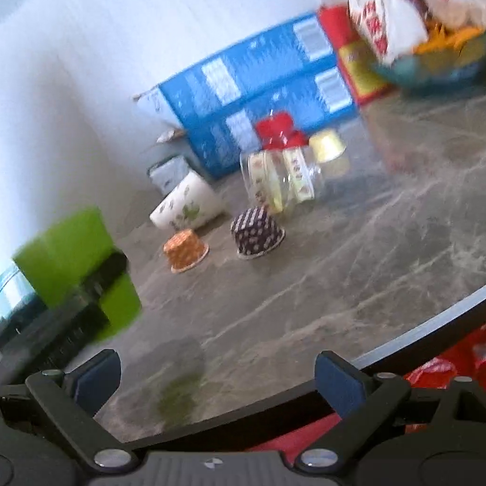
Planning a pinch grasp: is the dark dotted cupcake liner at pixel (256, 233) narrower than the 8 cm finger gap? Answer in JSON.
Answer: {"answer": true}
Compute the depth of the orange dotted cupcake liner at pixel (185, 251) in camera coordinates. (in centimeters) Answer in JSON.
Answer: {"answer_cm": 35.9}
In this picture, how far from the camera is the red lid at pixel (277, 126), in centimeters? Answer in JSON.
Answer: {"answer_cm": 47.4}
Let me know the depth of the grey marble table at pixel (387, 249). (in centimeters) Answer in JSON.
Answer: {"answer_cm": 21.7}
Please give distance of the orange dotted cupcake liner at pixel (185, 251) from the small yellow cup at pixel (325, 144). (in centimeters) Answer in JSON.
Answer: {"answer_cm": 22.1}
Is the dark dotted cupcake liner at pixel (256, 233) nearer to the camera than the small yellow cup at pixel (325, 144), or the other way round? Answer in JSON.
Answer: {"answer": "dark dotted cupcake liner"}
